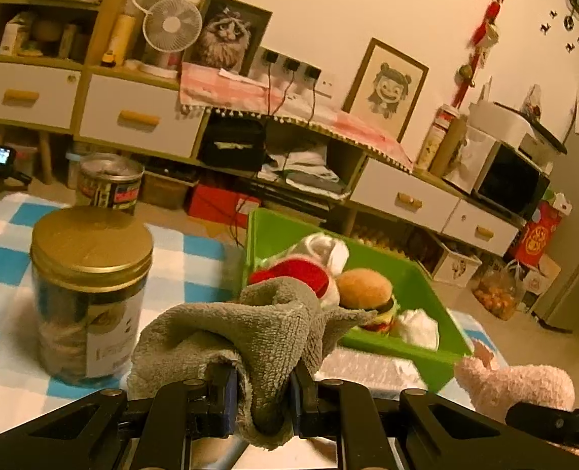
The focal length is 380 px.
Distance of the surface at 542,154 from the lens (cm)? A rough figure will do. Number only.

140

between the surface at 21,55 and the surface at 99,381 which is further from camera

surface at 21,55

Determine the distance from the surface at 350,373 to the surface at 358,402. Give it in cm. A rough figure will do. Number only.

18

